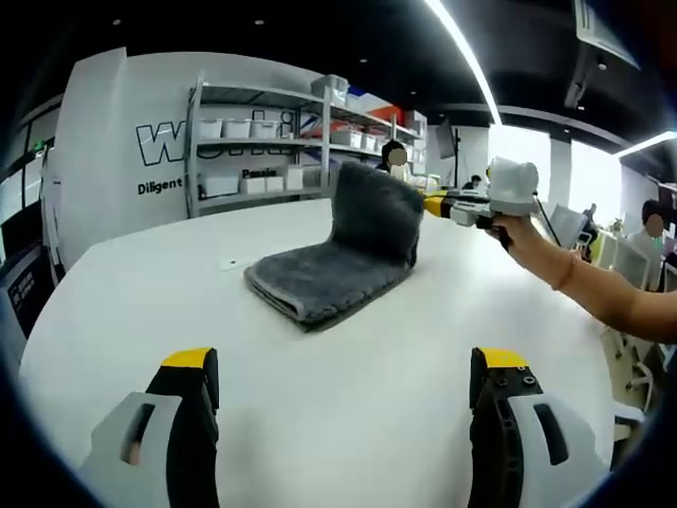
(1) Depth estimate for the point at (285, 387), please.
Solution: 6 inches
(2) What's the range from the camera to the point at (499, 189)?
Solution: 9 inches
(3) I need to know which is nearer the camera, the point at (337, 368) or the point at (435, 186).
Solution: the point at (337, 368)
